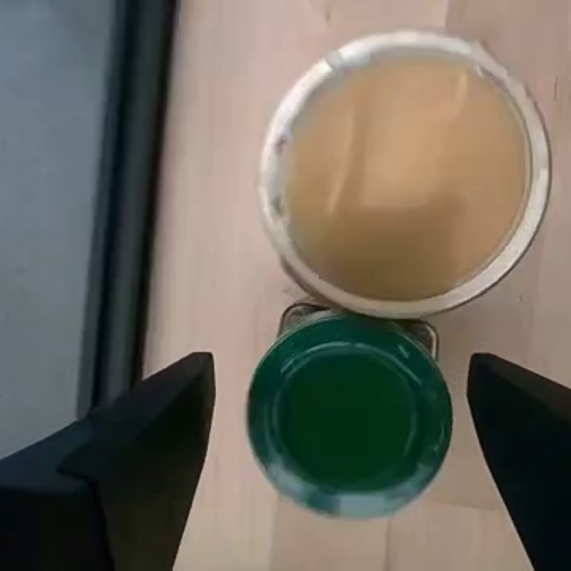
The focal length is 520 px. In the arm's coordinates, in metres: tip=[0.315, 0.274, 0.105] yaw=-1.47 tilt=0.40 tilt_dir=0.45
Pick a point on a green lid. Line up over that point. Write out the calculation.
Green lid: at (348, 398)
Spot straight below the gripper: (344, 379)
Offset right in the image ~ 0.001 m
Offset up in the image ~ -0.004 m
Image right, in the arm's axes = (cos(yaw), sin(yaw)) = (cos(-1.47), sin(-1.47)) = (0.101, -0.995)
Image up, in the arm's axes = (-sin(yaw), cos(yaw)) = (0.995, 0.101)
Move = offset right * image right + offset up * image up = 0.001 * (0.101, -0.995) + (-0.004) * (0.995, 0.101) = (-0.004, -0.001) m
New position = tip + move = (0.315, 0.274) + (-0.004, -0.001) = (0.311, 0.273) m
Length of the move = sqrt((-0.004)**2 + (-0.001)**2) = 0.004 m
Lined up to begin with (within 0.02 m)? 0.004 < 0.02, so yes
